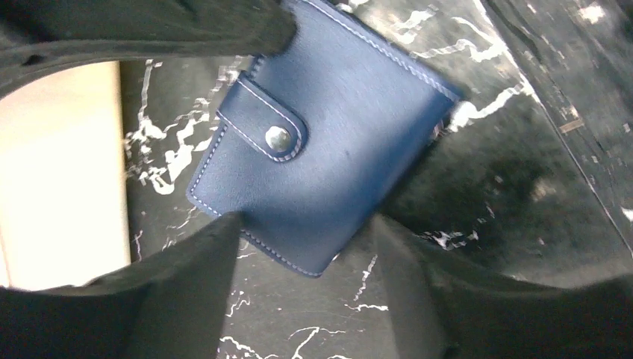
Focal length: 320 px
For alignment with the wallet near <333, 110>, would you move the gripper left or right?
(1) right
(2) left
1
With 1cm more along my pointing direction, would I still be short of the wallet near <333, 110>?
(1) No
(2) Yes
2
